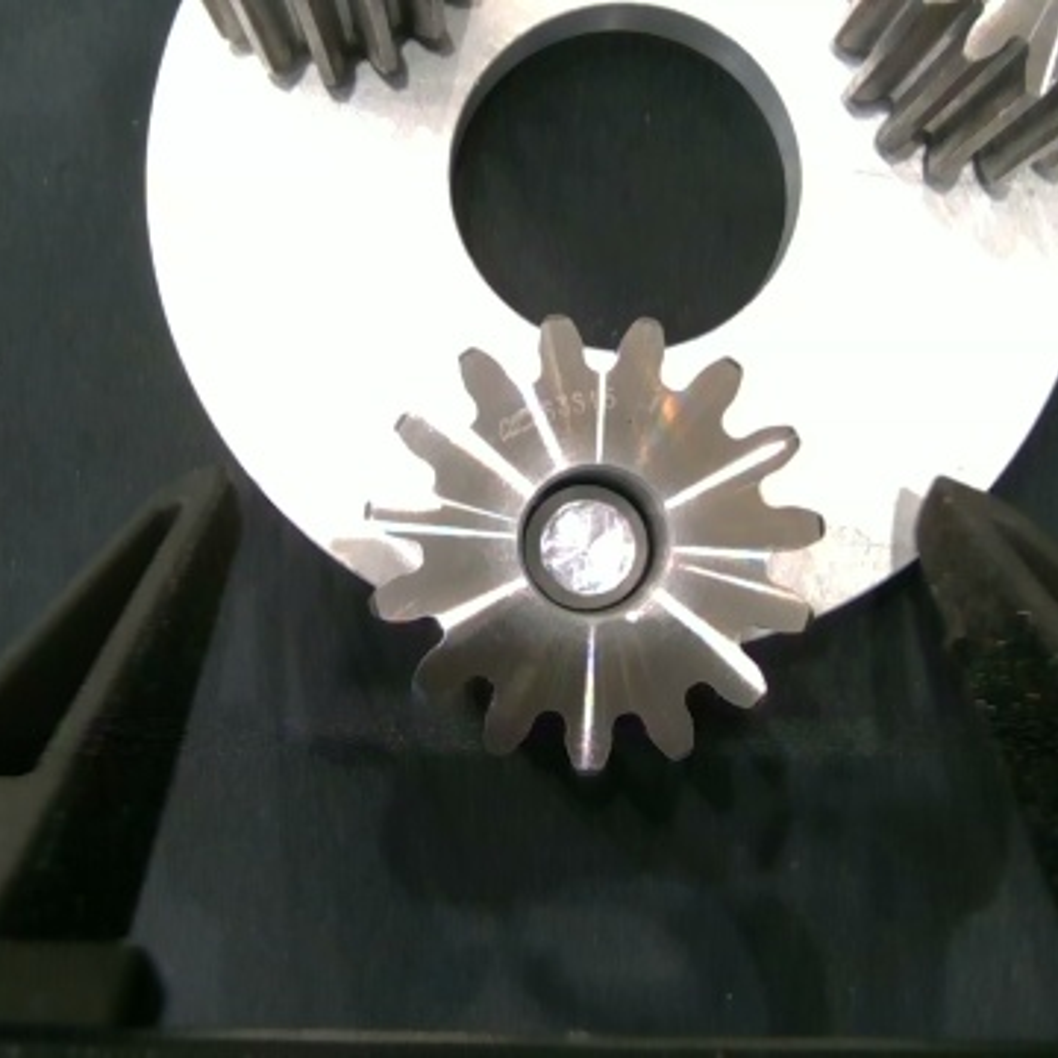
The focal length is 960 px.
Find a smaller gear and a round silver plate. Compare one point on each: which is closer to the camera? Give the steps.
Smaller gear: at (601, 533), depth ≈ 10.6 cm
Round silver plate: at (900, 336), depth ≈ 13.9 cm
Depths: 10.6 < 13.9
Closer to the camera: smaller gear
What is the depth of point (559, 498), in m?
0.106
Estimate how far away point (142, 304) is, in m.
0.145
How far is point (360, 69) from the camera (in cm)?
13.9
